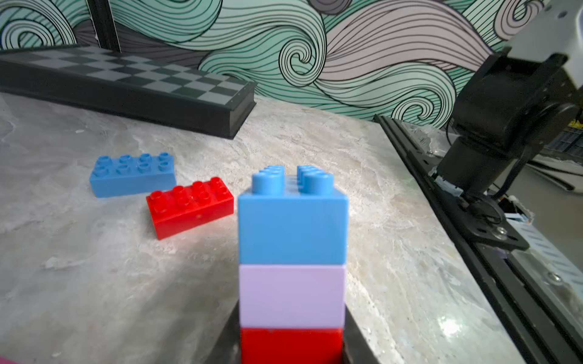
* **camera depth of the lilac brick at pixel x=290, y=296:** 6.1 centimetres
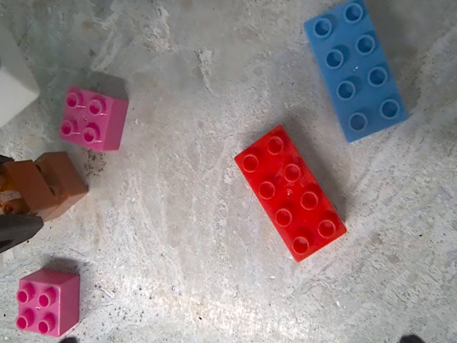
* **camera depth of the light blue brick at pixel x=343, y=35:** 18.2 centimetres
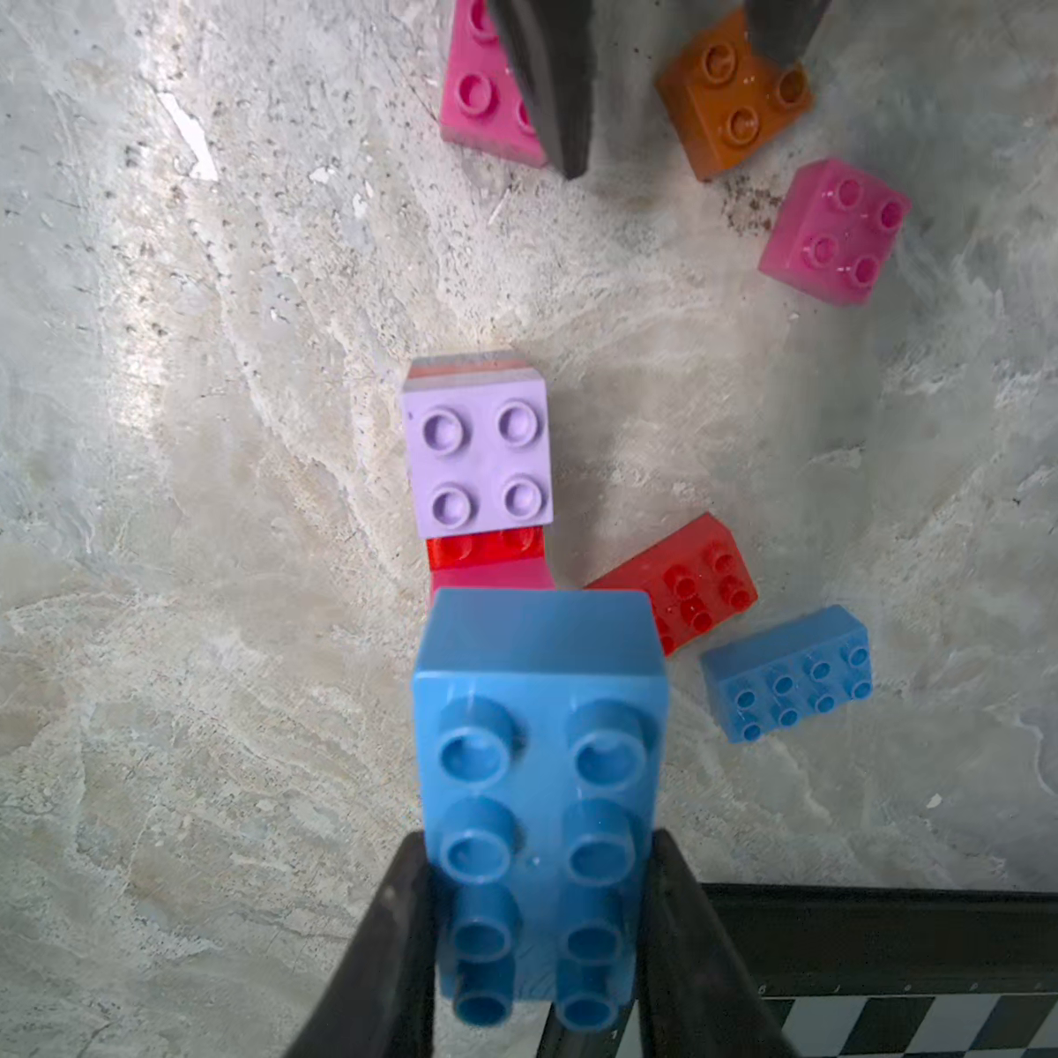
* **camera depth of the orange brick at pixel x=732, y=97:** 16.8 centimetres
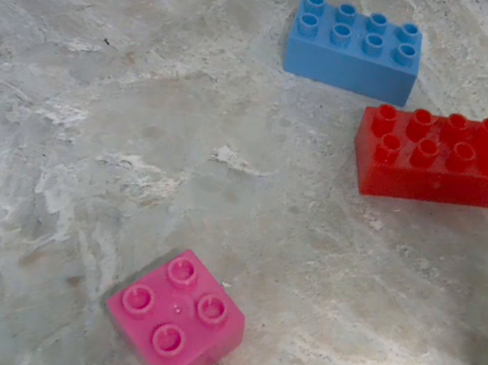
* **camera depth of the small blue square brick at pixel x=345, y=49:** 23.0 centimetres
